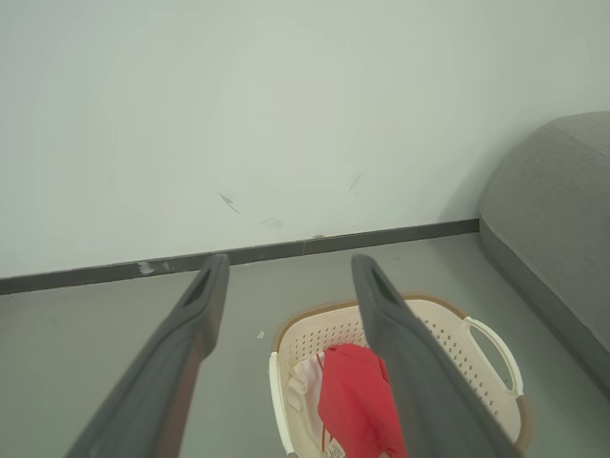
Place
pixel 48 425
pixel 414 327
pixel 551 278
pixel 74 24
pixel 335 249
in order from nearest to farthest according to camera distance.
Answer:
1. pixel 414 327
2. pixel 74 24
3. pixel 48 425
4. pixel 551 278
5. pixel 335 249

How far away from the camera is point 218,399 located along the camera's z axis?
1.576 feet

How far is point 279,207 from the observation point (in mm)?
631

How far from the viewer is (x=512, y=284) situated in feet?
2.226

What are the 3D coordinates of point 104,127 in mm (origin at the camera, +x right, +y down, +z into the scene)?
(-300, -152, 449)

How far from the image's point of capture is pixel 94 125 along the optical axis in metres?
0.444

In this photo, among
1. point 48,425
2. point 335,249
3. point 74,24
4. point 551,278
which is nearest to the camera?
point 74,24

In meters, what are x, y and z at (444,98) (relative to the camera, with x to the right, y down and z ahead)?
(0.243, -0.226, 0.540)

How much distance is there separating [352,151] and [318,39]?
7.95 inches

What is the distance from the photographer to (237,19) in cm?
39.6

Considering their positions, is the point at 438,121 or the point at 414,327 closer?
the point at 414,327

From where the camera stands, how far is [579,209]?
479 millimetres

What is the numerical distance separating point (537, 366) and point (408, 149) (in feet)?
1.462

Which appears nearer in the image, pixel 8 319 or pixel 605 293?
pixel 605 293

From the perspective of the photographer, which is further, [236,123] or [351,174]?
[351,174]

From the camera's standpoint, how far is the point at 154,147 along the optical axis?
488 mm

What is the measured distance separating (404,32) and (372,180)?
0.265 metres

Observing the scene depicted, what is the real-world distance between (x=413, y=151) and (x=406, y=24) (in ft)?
0.746

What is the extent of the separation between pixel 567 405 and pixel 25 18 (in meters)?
0.946

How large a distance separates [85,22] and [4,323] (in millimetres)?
547

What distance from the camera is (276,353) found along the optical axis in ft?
1.267

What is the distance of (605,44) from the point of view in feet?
1.720

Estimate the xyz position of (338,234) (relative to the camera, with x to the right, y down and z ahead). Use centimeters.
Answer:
(7.8, 1.3, 72.5)
